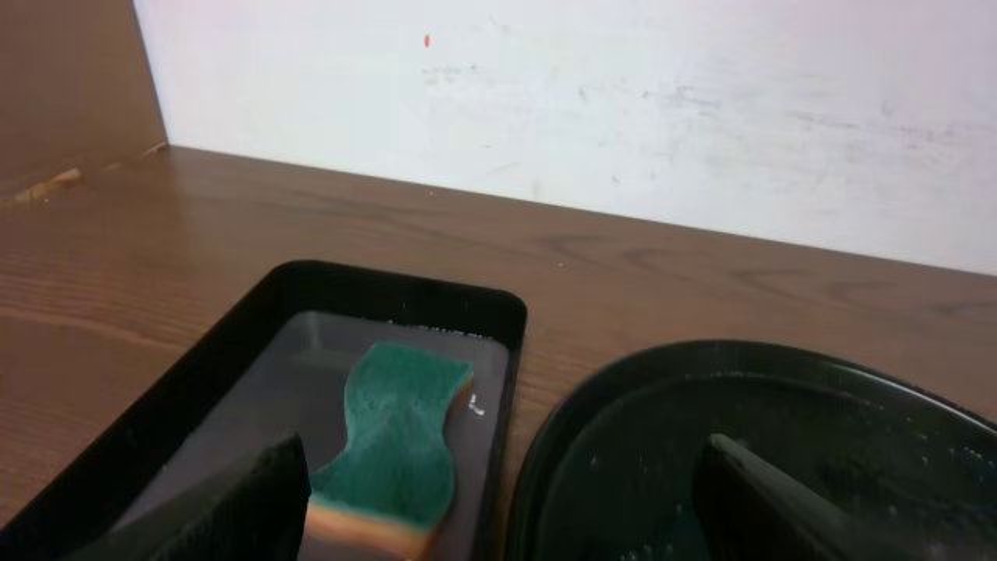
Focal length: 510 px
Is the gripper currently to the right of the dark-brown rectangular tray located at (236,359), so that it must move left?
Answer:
Yes.
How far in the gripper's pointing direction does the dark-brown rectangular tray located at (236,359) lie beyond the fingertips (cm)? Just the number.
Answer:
19.8
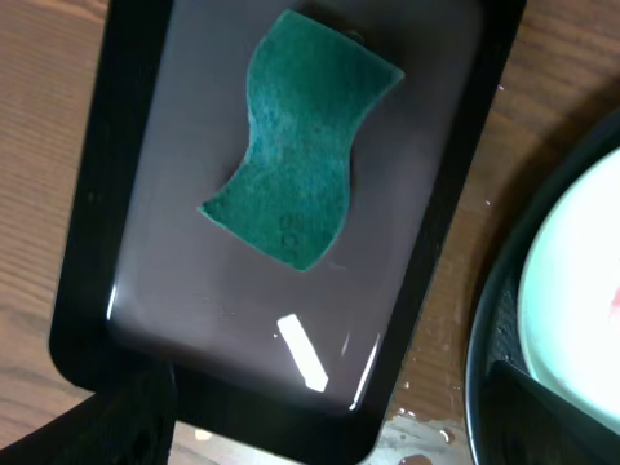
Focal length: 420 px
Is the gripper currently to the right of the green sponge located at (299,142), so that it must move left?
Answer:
Yes.
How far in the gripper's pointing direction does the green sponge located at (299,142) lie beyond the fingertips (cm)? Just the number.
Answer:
13.7
